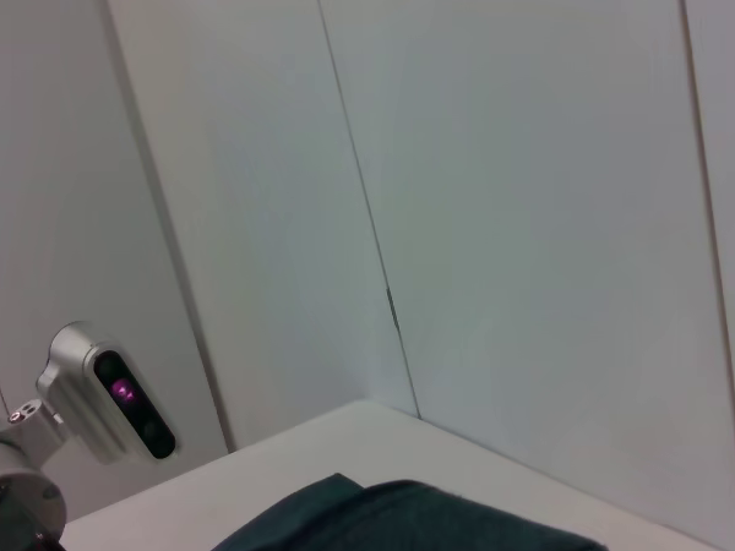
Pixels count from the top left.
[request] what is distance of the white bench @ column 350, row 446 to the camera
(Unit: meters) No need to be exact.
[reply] 0.80 m
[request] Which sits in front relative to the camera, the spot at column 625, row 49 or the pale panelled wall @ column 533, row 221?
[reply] the spot at column 625, row 49
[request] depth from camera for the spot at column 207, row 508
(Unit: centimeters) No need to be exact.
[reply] 73 cm
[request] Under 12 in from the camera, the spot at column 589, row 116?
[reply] no
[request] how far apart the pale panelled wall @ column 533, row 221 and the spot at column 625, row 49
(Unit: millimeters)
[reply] 151 mm
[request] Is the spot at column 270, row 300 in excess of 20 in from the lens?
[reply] yes
